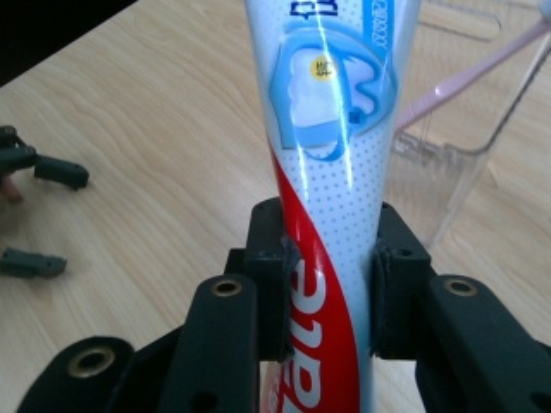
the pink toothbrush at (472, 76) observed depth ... 20 cm.
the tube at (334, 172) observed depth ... 8 cm.
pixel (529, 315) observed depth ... 21 cm.
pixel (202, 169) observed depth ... 32 cm.
